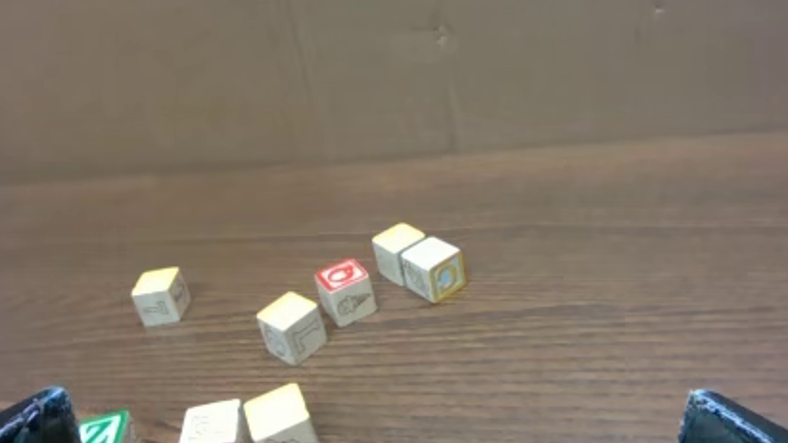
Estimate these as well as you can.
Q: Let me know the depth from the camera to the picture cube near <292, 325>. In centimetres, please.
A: 38.7 cm.
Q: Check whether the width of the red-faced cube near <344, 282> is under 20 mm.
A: No.
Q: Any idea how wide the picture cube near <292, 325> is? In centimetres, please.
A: 4.0 cm.
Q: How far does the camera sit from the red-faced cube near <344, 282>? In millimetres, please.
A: 415 mm.
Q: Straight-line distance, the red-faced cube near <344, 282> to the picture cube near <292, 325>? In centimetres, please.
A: 4.8 cm.
